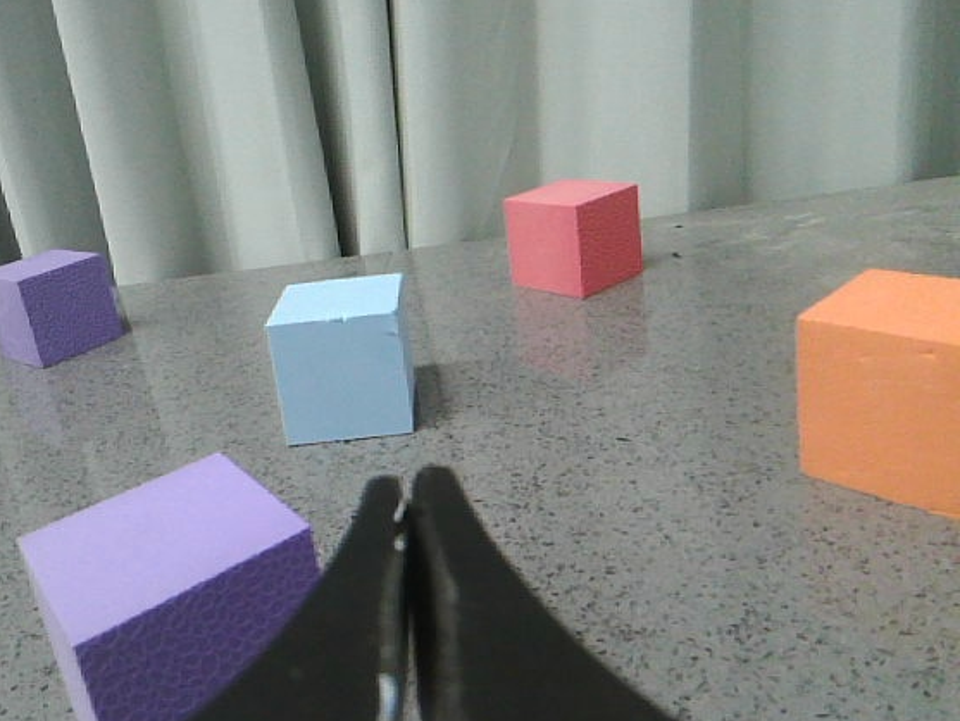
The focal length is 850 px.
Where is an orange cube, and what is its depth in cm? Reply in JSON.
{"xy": [881, 337], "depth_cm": 27.6}
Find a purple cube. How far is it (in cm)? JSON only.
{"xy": [164, 583], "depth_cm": 20.5}
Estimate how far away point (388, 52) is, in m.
0.671
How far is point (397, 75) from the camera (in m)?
0.681
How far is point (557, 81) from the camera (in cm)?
69.5
